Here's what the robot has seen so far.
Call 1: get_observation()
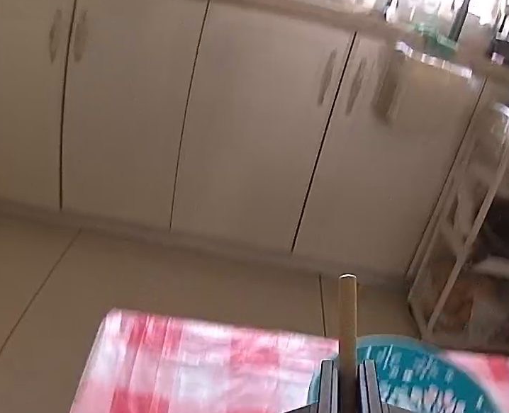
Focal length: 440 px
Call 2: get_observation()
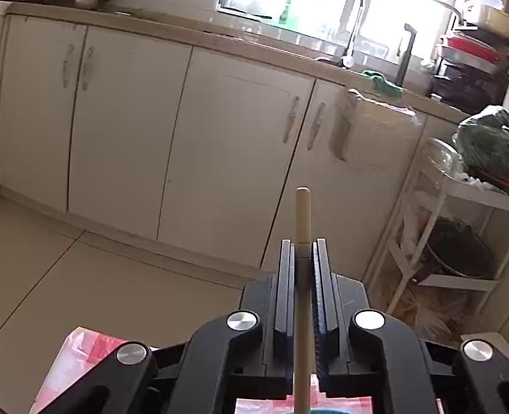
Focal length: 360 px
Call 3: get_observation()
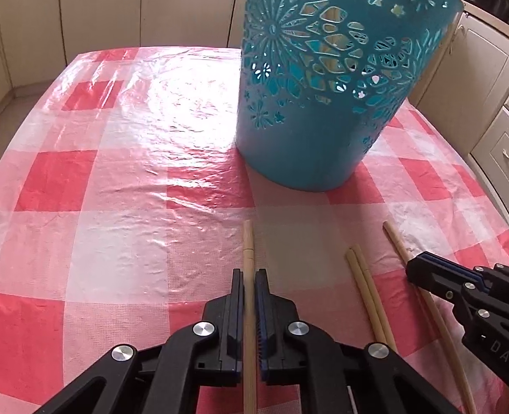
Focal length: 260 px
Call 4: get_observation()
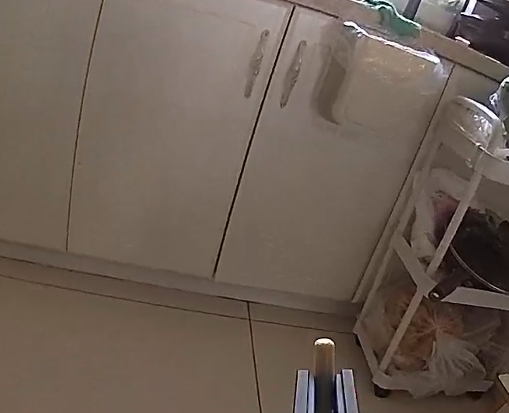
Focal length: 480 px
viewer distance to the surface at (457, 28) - 132 cm
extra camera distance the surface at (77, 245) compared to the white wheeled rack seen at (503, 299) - 17 cm
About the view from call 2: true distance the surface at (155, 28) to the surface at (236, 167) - 49 cm
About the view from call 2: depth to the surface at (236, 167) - 107 cm
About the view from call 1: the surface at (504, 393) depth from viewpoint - 43 cm
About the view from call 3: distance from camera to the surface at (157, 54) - 27 cm
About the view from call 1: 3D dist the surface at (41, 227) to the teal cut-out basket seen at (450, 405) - 134 cm
